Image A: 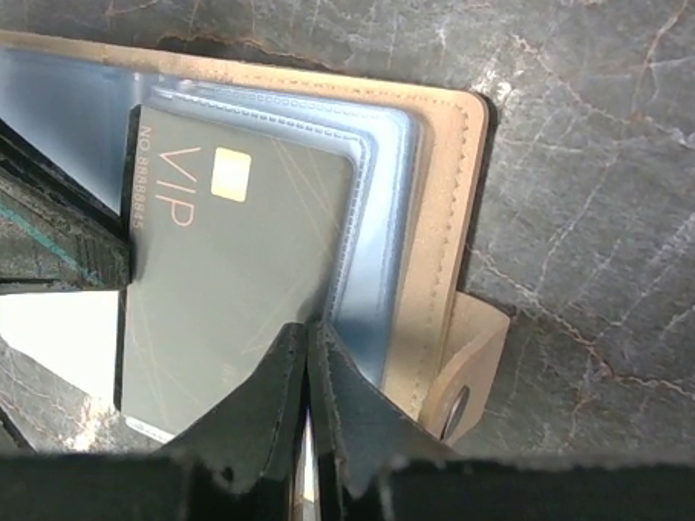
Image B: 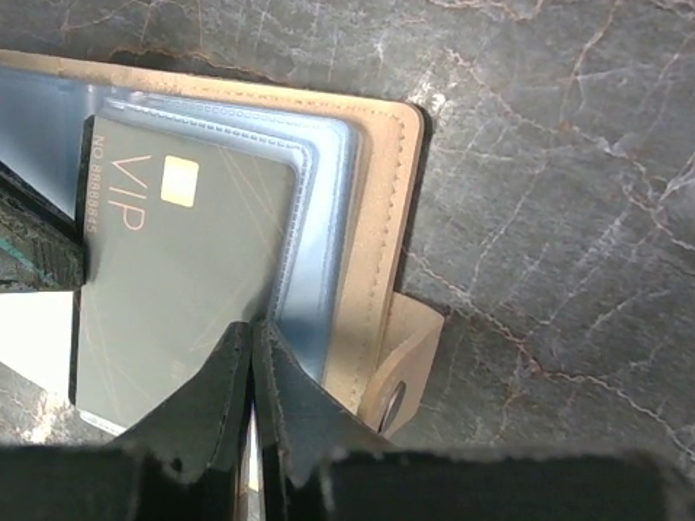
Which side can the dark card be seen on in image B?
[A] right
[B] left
B
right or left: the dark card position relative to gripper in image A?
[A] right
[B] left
B
